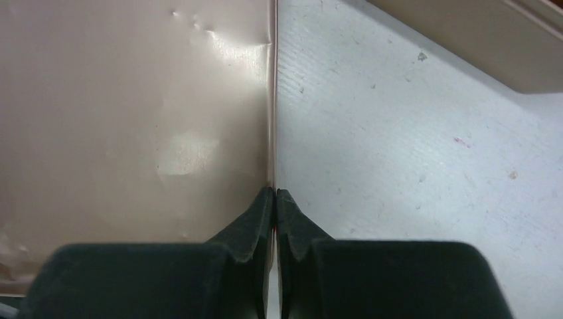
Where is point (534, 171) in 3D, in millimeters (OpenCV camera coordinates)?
(158, 7, 175)

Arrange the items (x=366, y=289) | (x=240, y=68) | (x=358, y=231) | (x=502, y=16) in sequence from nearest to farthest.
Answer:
(x=366, y=289) → (x=502, y=16) → (x=240, y=68) → (x=358, y=231)

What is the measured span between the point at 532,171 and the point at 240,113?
0.592 feet

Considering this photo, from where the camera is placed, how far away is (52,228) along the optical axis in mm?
158

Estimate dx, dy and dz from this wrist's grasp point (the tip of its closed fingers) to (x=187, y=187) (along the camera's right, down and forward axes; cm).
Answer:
(-4.8, -0.3, 1.1)

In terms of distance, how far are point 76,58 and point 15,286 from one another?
0.133 m

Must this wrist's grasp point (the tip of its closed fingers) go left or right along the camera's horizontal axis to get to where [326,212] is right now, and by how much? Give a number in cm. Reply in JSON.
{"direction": "right", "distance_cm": 3.1}

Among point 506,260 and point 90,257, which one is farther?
point 506,260

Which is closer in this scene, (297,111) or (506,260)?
(297,111)

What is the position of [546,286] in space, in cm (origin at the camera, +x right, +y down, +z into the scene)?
(17.9, 8.5, 19.1)

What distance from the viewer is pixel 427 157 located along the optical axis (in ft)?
0.554

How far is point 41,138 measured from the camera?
0.490 feet

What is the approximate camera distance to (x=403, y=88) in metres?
0.161

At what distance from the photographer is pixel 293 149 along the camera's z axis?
0.533 ft

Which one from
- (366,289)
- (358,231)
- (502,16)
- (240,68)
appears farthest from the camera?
(358,231)

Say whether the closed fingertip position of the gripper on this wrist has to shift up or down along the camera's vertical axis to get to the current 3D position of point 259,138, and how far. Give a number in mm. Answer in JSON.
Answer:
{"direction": "up", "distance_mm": 29}

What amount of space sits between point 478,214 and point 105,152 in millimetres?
222

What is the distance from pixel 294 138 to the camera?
16.1 centimetres

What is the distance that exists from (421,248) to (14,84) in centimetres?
19.3

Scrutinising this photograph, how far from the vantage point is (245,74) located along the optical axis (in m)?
0.152

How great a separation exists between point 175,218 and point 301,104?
0.095 metres

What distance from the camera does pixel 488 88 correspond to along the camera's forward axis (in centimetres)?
16.4

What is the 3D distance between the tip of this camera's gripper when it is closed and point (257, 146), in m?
0.028

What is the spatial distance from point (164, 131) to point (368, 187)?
119mm

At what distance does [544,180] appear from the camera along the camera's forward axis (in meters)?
0.177

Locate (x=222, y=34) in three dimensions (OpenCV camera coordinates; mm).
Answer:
(-29, -64, 148)
